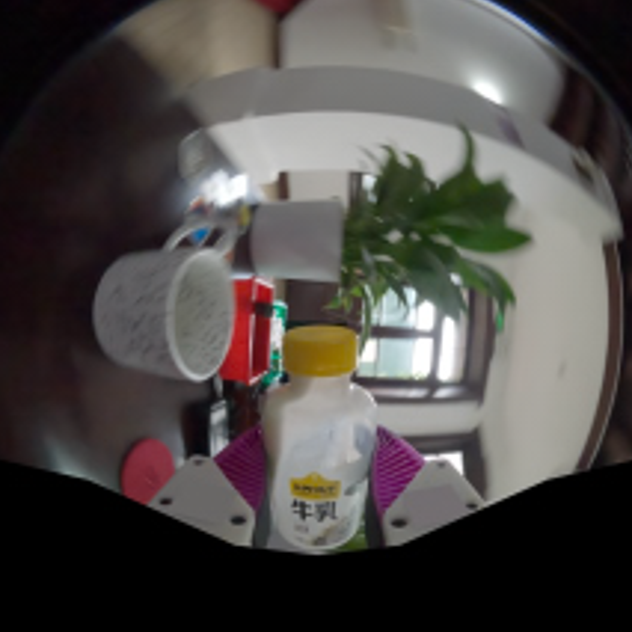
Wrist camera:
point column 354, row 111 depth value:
784 mm.
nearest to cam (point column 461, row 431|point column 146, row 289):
Point column 146, row 289.
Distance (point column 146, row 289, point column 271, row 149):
1276 mm.
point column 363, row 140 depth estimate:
985 mm.
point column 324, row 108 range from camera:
796 mm.
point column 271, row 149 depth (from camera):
1096 mm.
